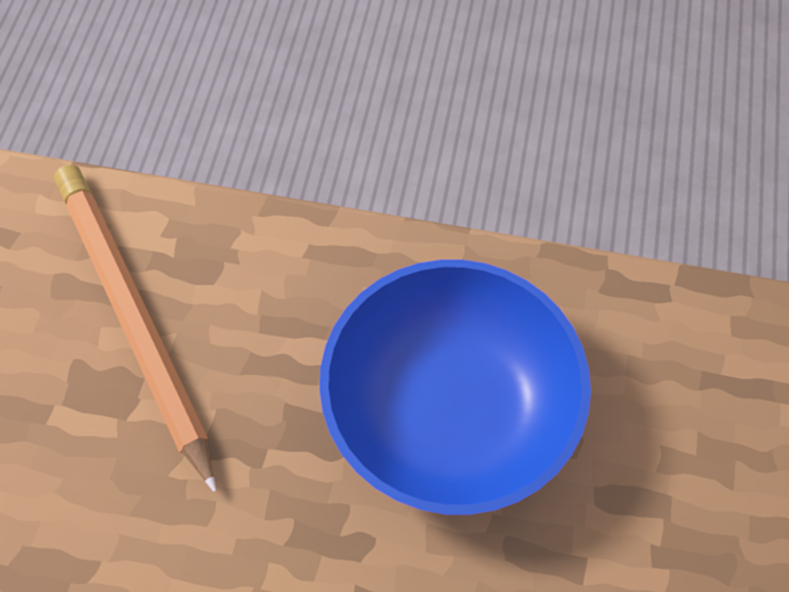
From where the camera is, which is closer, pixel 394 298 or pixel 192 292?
pixel 394 298

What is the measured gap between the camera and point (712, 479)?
318mm

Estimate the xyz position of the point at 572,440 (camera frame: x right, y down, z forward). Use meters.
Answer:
(0.057, 0.046, 0.296)

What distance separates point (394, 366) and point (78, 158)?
1267 mm

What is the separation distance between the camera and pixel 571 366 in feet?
1.02

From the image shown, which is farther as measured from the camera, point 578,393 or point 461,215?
point 461,215

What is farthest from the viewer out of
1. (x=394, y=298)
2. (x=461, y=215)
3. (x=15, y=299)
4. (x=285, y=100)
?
(x=285, y=100)

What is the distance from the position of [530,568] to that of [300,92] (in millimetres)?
1305

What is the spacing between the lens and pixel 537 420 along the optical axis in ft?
1.05

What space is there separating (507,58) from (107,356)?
4.321 feet

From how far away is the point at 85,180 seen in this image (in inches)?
14.64

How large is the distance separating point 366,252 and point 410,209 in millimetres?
1075

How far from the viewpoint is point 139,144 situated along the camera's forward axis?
1480mm

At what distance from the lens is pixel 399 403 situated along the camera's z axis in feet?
1.07

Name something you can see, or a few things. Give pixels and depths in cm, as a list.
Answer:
- bowl (455,387): 32.9 cm

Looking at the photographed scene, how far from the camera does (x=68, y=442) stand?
325 mm

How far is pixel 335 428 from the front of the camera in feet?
0.98

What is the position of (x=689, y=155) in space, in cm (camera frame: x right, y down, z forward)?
(46.8, -22.3, 146.6)
